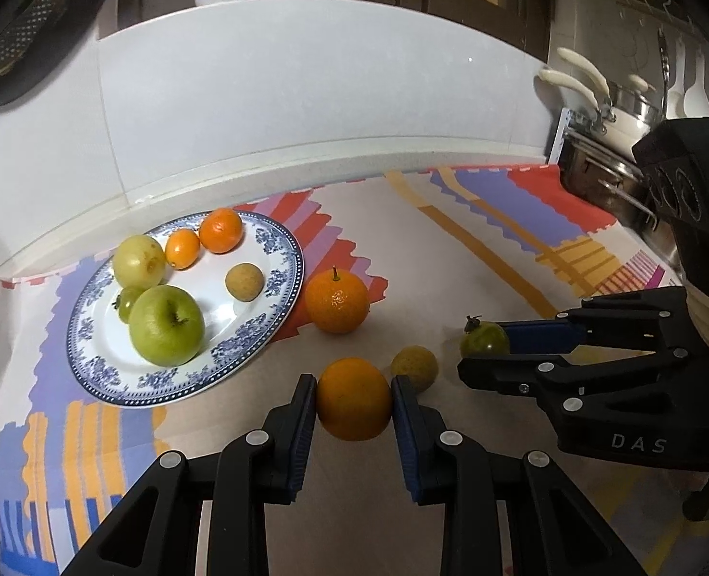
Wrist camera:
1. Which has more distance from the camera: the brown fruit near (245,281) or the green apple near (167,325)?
brown fruit
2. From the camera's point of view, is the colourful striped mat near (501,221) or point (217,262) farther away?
colourful striped mat near (501,221)
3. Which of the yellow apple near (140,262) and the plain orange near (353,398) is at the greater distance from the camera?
yellow apple
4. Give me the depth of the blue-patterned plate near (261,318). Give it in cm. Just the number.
18.0
